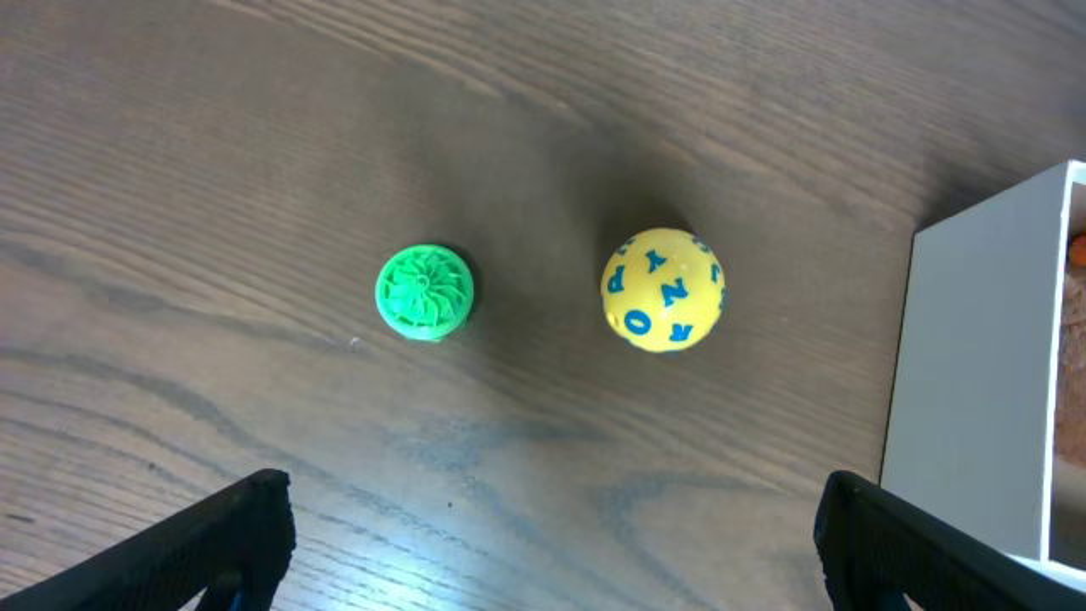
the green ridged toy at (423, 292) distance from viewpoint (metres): 0.290
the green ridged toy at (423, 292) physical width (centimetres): 5.2
